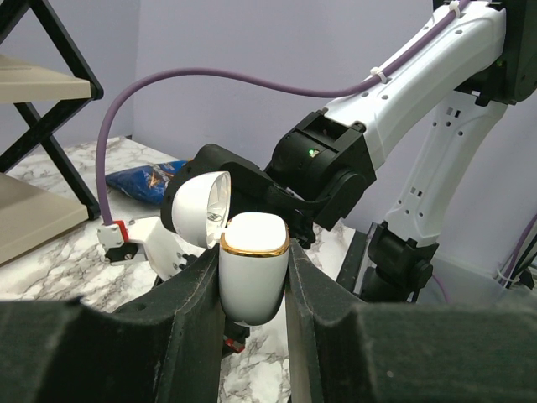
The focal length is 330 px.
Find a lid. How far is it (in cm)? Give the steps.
Pixel: (200, 206)
Endpoints: (195, 245), (205, 174)
Size in pixels = √((205 - 195)² + (245 - 174)²) = 72 px
Real size ≈ 2.7 cm
Distance from the camera = focal length · real size / size in pixels = 330 · 2.7 / 72 = 12.4 cm
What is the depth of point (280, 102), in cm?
78.7
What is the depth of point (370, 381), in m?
0.033
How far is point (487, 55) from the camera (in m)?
0.304
